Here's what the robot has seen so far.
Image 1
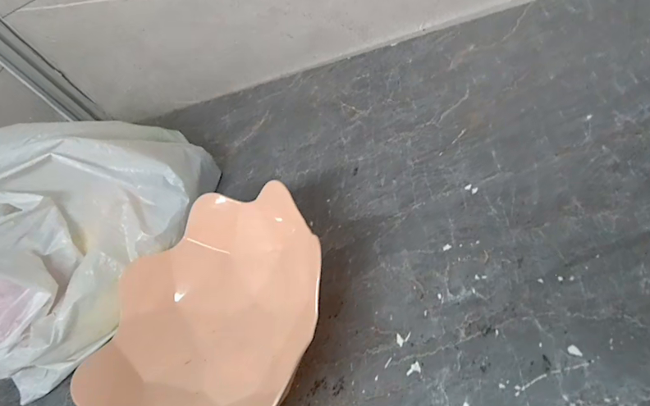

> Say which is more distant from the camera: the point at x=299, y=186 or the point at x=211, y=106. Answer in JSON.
{"result": "point at x=211, y=106"}
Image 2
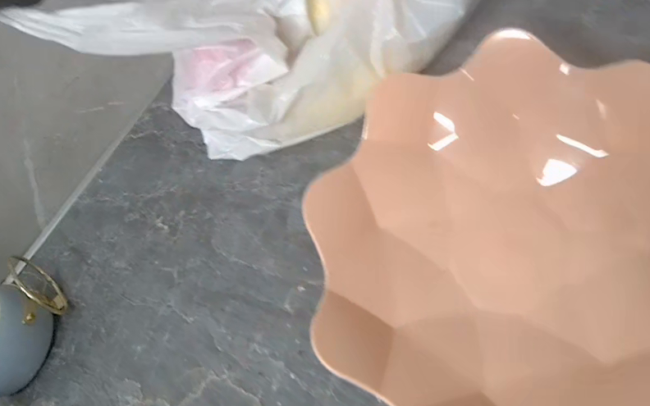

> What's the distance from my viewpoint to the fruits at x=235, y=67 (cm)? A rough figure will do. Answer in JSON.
{"result_cm": 46}
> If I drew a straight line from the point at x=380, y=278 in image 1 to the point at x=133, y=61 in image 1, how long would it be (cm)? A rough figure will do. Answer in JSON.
{"result_cm": 55}
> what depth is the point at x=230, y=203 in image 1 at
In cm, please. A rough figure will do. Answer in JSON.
{"result_cm": 54}
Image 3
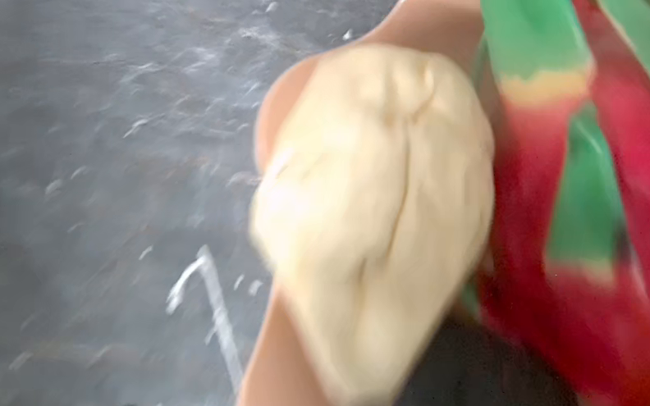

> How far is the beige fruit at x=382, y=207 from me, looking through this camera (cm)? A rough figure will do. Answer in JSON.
{"result_cm": 13}
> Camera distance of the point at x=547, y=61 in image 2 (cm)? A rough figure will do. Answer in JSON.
{"result_cm": 35}
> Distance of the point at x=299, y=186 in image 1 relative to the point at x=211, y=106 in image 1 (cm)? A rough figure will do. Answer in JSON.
{"result_cm": 28}
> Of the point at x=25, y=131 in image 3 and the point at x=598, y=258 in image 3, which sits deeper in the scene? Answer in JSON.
{"result": "point at x=25, y=131 in image 3"}
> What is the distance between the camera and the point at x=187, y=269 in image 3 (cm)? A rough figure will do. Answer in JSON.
{"result_cm": 24}
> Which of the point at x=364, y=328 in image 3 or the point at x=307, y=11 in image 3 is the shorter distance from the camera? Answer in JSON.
{"result": "point at x=364, y=328 in image 3"}
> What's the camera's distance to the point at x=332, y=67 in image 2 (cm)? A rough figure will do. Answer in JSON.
{"result_cm": 44}
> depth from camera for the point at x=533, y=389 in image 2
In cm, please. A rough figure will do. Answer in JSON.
{"result_cm": 32}
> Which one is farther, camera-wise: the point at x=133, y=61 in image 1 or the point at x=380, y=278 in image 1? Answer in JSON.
{"result": "point at x=133, y=61 in image 1"}
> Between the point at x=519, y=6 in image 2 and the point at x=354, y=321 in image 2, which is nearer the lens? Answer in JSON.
{"result": "point at x=354, y=321 in image 2"}
